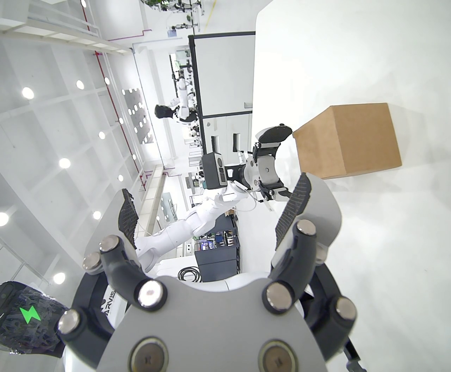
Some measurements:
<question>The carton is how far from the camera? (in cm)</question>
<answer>~19.2 centimetres</answer>
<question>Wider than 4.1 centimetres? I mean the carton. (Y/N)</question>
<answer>Y</answer>
